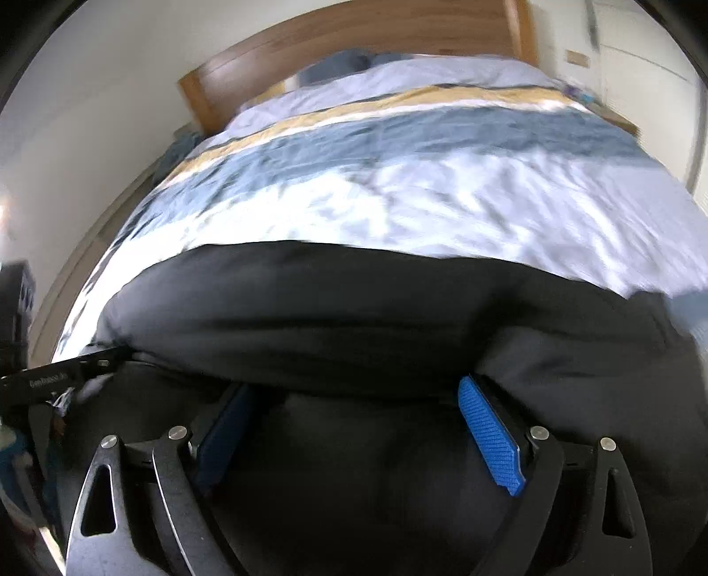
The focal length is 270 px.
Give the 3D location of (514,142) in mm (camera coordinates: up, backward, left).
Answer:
(284, -368, -275)

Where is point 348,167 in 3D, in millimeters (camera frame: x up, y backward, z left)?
(228, -424, 19)

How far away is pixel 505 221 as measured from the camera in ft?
0.833

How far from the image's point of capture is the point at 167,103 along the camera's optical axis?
3.200ft

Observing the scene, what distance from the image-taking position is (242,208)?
0.434 meters

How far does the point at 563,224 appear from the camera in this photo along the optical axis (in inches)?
9.06

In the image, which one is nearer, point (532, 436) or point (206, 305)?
point (532, 436)

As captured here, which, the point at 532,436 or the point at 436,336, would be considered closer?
the point at 532,436

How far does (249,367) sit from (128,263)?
0.664 m

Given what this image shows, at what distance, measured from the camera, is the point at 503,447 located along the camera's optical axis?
67 millimetres

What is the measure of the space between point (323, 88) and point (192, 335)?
108.7 cm

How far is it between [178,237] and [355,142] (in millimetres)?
412

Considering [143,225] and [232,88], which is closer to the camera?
[143,225]

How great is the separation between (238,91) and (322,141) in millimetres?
965

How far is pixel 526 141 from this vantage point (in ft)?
1.196

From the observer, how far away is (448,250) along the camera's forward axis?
250 millimetres

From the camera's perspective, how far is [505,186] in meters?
0.291
